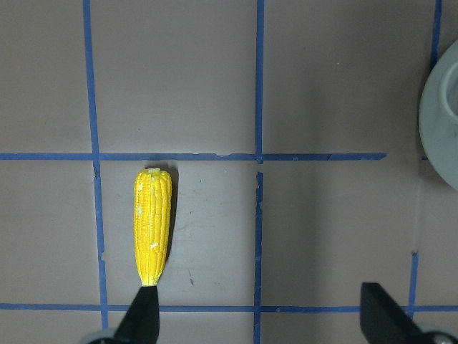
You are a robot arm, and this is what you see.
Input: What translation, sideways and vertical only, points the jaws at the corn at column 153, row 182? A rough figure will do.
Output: 12 cm to the left, then 1 cm up
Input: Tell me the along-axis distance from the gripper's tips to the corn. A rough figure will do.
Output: About 29 cm
